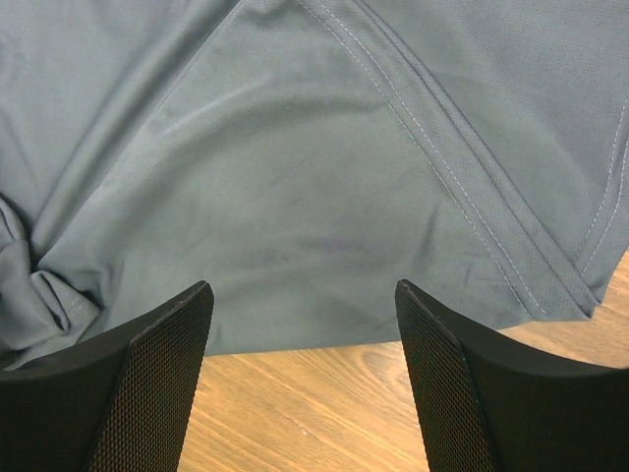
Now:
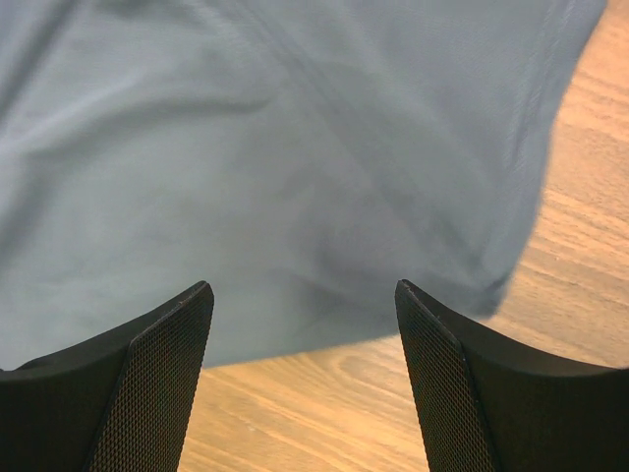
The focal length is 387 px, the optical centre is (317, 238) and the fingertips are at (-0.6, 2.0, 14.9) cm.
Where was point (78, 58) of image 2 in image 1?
[219, 63]
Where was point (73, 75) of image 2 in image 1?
[209, 78]
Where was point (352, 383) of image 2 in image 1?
[406, 396]
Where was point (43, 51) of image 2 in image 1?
[186, 57]
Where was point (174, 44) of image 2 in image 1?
[305, 50]
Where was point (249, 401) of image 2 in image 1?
[304, 405]
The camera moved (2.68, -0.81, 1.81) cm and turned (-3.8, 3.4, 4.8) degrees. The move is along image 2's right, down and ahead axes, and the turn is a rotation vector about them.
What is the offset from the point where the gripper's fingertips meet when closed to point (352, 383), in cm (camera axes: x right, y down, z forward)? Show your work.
In image 1: (406, 396)
Lens distortion: small
With the camera's turn undone = (406, 396) rotated by (3.8, -3.4, -4.8) degrees = (392, 358)
Disparity in x = 392 - 352 = 40 px
Pixels from centre = 392 - 317 = 75 px
Depth = (focal length * move right - pixels from centre * move ahead) / disparity = (387 * 2.68 - 75 * 1.81) / 40 = (1037.16 - 135.75) / 40 = 901.41 / 40 = 22.5 cm
Right of the camera = (x - centre x) * depth / focal length = (352 - 317) * 22.5 / 387 = 2.0 cm
Down from the camera = (y - centre y) * depth / focal length = (383 - 238) * 22.5 / 387 = 8.4 cm
Offset = (right, down, depth) - fingertips = (2.0, 8.4, 22.5) - (-0.6, 2.0, 14.9) = (2.6, 6.4, 7.6) cm
If I closed now, would that point be between the fingertips? no
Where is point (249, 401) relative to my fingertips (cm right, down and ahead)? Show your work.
In image 1: (304, 405)
Lens distortion: small
With the camera's turn undone = (304, 405) rotated by (3.8, -3.4, -4.8) degrees = (294, 377)
Disparity in x = 294 - 249 = 45 px
Pixels from centre = 294 - 317 = -23 px
Depth = (focal length * move right - pixels from centre * move ahead) / disparity = (387 * 2.68 - (-23) * 1.81) / 45 = (1037.16 - (-41.63)) / 45 = 1078.79 / 45 = 24.0 cm
Right of the camera = (x - centre x) * depth / focal length = (249 - 317) * 24.0 / 387 = -4.2 cm
Down from the camera = (y - centre y) * depth / focal length = (401 - 238) * 24.0 / 387 = 10.1 cm
Offset = (right, down, depth) - fingertips = (-4.2, 10.1, 24.0) - (-0.6, 2.0, 14.9) = (-3.6, 8.1, 9.1) cm
If I closed now, would that point be between the fingertips? no
